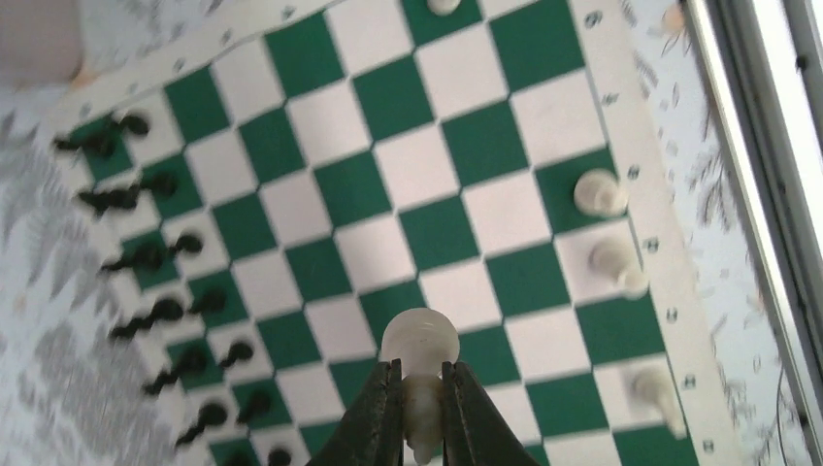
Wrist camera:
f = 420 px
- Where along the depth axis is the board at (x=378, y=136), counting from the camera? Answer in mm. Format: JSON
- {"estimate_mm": 222}
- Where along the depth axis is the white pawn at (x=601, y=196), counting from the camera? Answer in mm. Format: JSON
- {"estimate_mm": 200}
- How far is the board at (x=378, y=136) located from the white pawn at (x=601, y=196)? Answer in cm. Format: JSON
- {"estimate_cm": 12}
